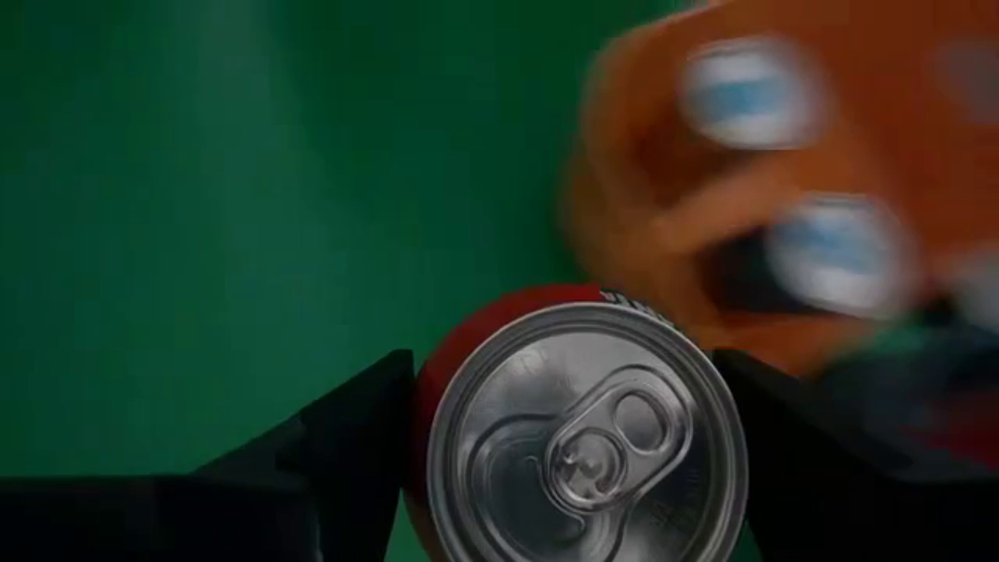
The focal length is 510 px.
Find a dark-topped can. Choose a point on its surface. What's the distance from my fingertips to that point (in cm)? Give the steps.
Where the fingertips would meet: pixel (554, 369), depth ≈ 10.9 cm
Dark-topped can: pixel (581, 444), depth ≈ 8.4 cm
Ahead = object depth − fingertip depth = 8.4 − 10.9 = -2.5 cm
Right of the fingertips ≈ 0.2 cm
Down from the fingertips ≈ 0.8 cm
Distance = √(ahead² + right² + down²) = √((-2.5)² + 0.2² + 0.8²) = 2.6 cm
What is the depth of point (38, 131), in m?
0.284
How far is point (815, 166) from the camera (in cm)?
37.7
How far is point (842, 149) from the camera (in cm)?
38.4
